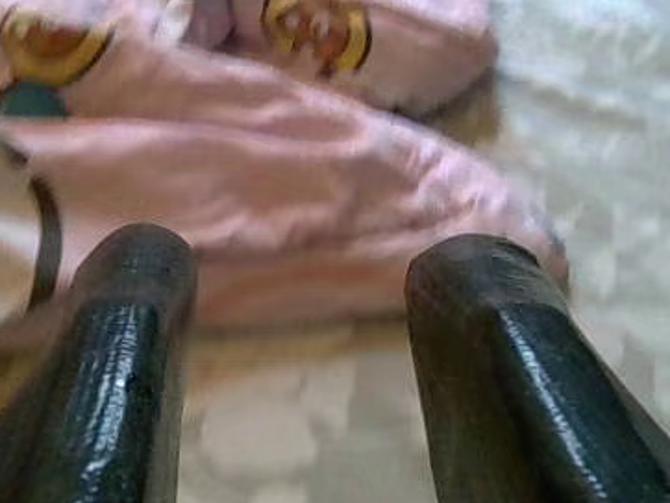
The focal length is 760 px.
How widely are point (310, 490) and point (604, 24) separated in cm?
46.3

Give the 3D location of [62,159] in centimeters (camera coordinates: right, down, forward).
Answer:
(-13.4, -4.5, 35.0)

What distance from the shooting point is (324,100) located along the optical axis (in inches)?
16.38

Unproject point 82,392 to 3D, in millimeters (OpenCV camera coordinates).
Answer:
(-21, 12, 61)

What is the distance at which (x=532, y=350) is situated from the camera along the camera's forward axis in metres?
0.07

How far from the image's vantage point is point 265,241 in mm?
365

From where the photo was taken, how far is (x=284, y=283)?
1.219 feet

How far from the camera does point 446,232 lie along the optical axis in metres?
0.40

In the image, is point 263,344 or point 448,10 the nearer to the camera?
point 263,344

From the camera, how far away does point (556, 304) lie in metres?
0.08

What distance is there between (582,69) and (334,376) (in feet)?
1.10

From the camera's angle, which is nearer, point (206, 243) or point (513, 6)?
point (206, 243)

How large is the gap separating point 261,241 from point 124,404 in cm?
30.4

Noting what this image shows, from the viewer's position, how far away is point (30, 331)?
13.02 inches

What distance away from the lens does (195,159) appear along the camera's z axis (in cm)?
36.7

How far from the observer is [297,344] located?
1.231ft

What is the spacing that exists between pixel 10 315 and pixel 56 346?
0.902ft

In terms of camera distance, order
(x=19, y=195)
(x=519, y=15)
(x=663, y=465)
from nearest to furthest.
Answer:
(x=663, y=465)
(x=19, y=195)
(x=519, y=15)

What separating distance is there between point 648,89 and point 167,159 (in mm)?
369

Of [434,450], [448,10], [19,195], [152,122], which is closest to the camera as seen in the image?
[434,450]

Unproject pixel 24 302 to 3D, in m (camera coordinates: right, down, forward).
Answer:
(-0.139, 0.023, 0.320)

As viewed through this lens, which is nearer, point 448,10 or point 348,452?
point 348,452

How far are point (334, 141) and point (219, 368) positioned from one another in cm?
13.2
